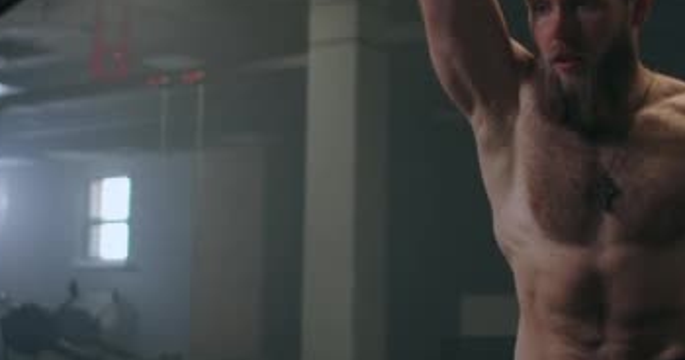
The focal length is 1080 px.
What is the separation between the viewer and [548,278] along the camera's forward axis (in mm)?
1494

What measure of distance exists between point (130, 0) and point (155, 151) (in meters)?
5.06

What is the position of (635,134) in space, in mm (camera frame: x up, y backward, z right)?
(63, -1479, 400)

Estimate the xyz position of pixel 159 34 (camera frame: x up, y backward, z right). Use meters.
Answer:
(1.36, -10.09, -1.71)

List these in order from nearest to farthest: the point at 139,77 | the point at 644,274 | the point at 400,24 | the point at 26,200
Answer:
the point at 644,274 → the point at 139,77 → the point at 400,24 → the point at 26,200

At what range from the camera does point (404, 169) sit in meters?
13.0

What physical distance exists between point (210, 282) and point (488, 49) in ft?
38.7

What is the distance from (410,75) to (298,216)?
243 cm

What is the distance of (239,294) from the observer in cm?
1289

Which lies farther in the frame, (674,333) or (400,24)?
(400,24)

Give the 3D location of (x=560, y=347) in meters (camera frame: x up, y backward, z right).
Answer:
(-0.23, -1.48, 0.30)

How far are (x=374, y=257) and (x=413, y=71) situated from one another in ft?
15.7

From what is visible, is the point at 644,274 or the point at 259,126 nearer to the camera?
the point at 644,274

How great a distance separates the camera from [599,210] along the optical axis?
4.79 ft

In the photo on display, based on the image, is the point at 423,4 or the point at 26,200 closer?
the point at 423,4

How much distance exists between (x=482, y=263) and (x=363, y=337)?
6766 millimetres

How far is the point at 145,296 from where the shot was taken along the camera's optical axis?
13.5 m

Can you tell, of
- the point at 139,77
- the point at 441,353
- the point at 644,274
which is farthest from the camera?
the point at 441,353

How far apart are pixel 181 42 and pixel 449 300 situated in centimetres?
462

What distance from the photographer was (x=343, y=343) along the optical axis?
6.16 metres

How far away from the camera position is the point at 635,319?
1437mm

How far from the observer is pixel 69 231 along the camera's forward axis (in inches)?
581

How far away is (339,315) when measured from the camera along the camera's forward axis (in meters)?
6.19
